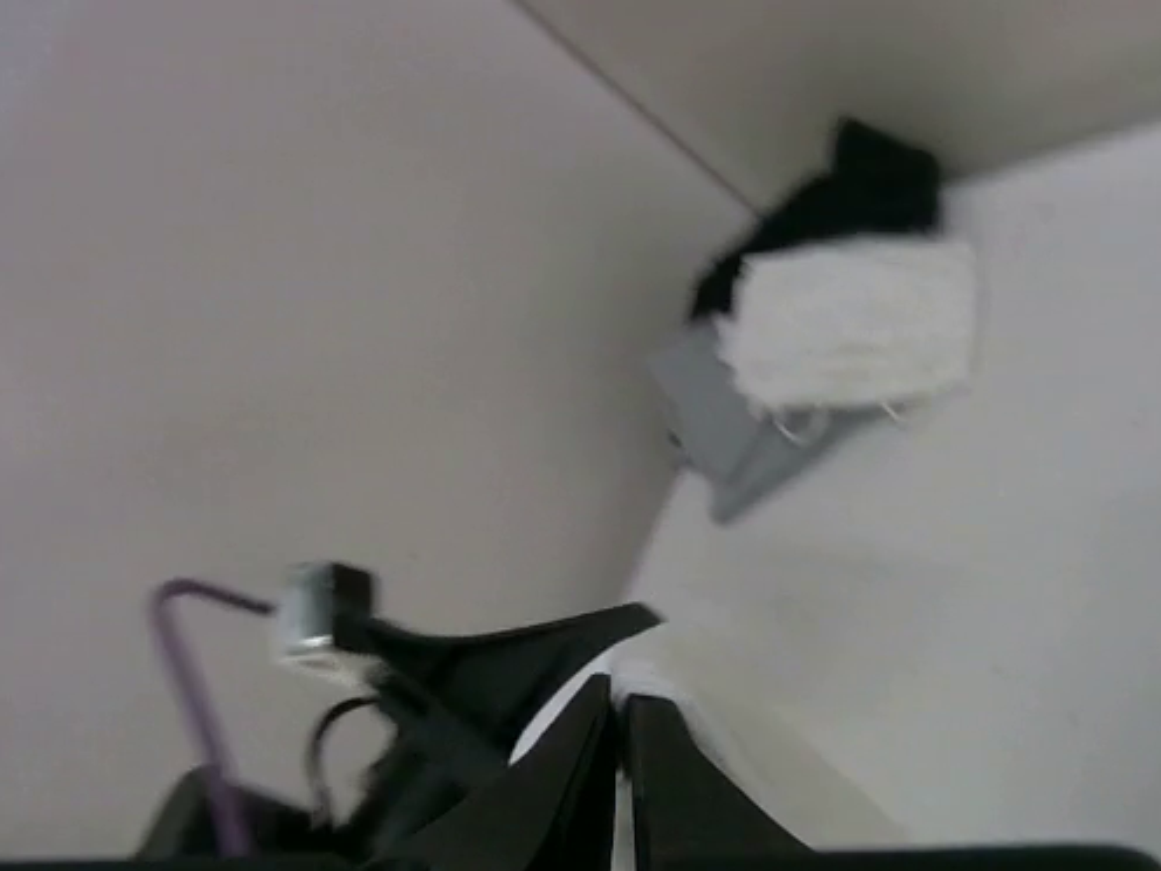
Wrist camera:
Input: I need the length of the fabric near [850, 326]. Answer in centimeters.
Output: 18.5 centimeters
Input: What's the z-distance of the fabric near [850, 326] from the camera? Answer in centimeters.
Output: 65.1 centimeters
